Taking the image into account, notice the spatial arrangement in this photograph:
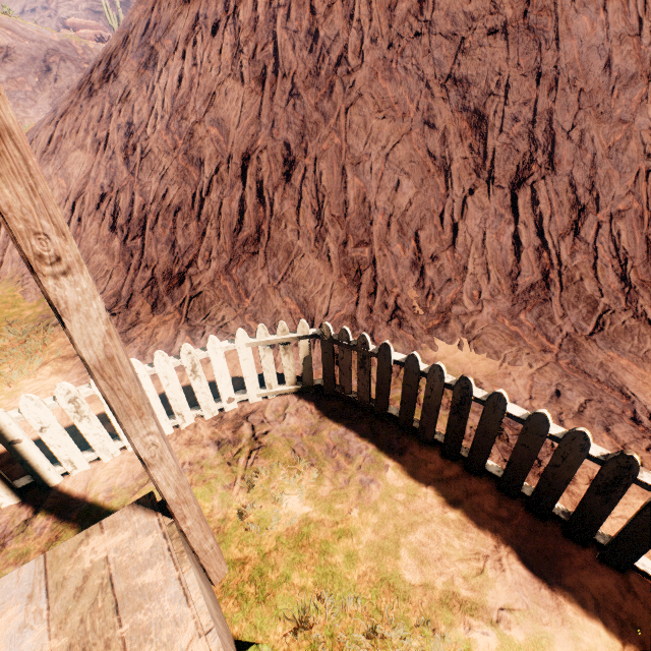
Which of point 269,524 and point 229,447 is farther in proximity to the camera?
point 229,447

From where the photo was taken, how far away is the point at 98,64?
8938 mm

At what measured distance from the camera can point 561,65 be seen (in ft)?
15.0

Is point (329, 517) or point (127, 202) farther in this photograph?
point (127, 202)

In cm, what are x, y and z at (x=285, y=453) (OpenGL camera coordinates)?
(-40, -127, -324)

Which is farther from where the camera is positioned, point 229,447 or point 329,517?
point 229,447

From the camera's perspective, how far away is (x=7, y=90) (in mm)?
20297

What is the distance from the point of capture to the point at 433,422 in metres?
3.05

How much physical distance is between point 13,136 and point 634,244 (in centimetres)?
622

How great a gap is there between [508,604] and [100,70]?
12965mm

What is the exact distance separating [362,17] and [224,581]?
24.1ft

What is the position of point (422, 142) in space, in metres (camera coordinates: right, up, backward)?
(1.46, 2.75, -4.90)

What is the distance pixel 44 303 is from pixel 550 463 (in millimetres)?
7973

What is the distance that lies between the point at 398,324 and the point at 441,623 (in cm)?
316

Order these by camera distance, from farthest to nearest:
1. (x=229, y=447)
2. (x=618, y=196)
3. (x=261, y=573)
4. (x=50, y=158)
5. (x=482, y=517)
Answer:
1. (x=50, y=158)
2. (x=618, y=196)
3. (x=229, y=447)
4. (x=482, y=517)
5. (x=261, y=573)

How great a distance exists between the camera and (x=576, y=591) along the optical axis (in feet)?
7.32

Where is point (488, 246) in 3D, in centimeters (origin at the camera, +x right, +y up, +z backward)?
(234, 113, -467)

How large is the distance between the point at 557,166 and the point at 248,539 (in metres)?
5.91

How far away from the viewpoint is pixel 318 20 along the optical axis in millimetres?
5324

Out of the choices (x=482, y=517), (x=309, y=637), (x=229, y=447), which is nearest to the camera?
(x=309, y=637)

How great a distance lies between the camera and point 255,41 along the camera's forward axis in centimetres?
578

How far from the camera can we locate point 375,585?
2.30 m

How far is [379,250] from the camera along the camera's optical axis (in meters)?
4.88
